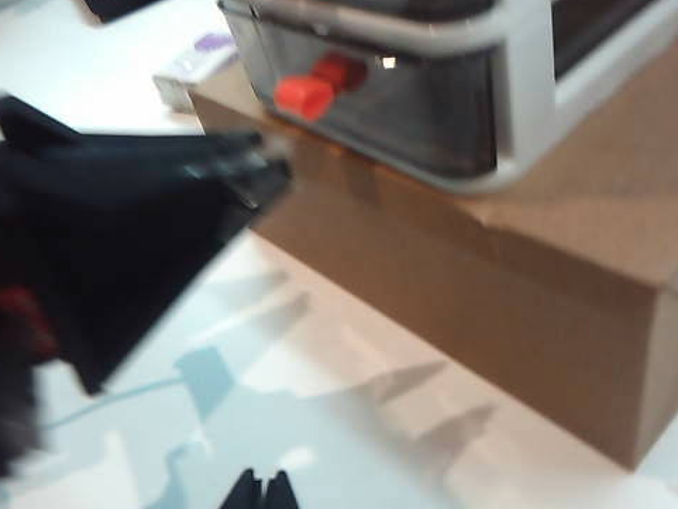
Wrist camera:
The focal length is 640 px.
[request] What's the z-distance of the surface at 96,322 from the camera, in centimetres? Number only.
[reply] 17
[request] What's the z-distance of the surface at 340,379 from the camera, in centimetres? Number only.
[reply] 28
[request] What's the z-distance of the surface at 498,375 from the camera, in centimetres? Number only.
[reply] 26
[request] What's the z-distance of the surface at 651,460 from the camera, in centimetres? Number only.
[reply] 23
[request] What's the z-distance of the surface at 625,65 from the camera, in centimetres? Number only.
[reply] 23
